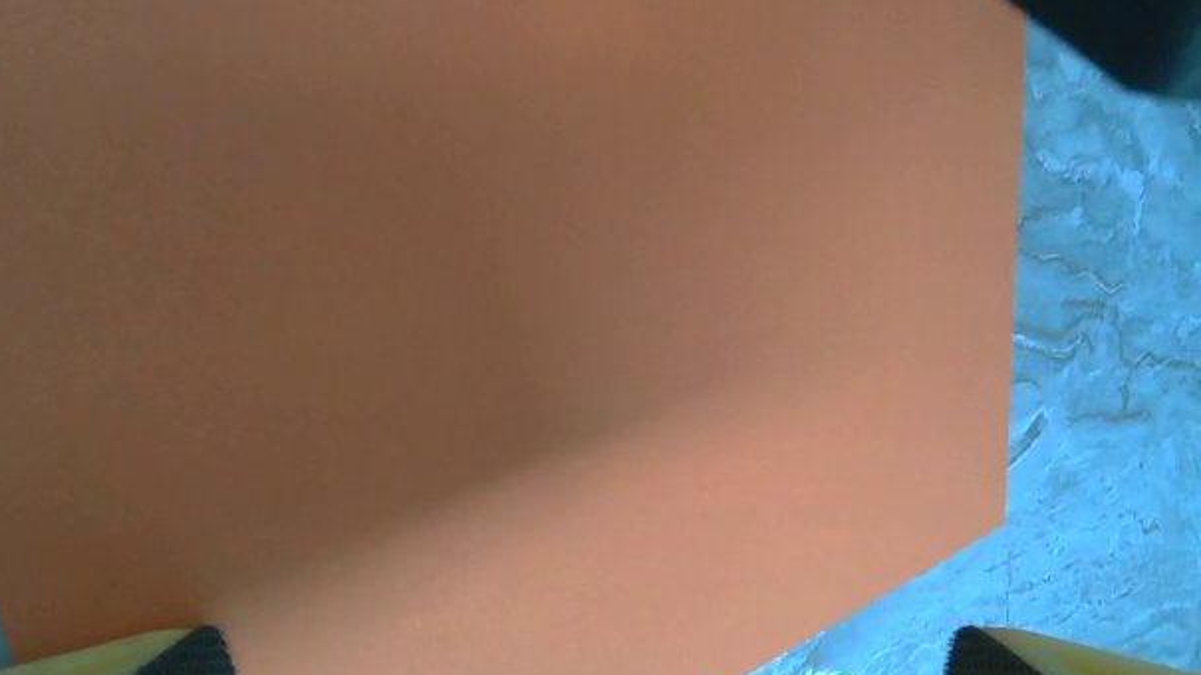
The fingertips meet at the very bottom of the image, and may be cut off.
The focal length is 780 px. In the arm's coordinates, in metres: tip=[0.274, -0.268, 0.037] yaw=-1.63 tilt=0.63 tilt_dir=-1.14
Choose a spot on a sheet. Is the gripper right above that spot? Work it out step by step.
Sheet: at (487, 296)
Spot straight below the gripper: (491, 594)
Error right in the image ~ 0.000 m
Error up in the image ~ 0.044 m
Image right, in the arm's axes = (cos(yaw), sin(yaw)) = (cos(-1.63), sin(-1.63)) = (-0.059, -0.998)
Image up, in the arm's axes = (-sin(yaw), cos(yaw)) = (0.998, -0.059)
Move = error right * image right + error up * image up = 0.000 * (-0.059, -0.998) + 0.044 * (0.998, -0.059) = (0.044, -0.003) m
Goal = tip + move = (0.274, -0.268) + (0.044, -0.003) = (0.318, -0.271) m
Length of the move = sqrt(0.044**2 + (-0.003)**2) = 0.044 m
Lined up (within 0.02 m)? 0.044 >= 0.02, so no
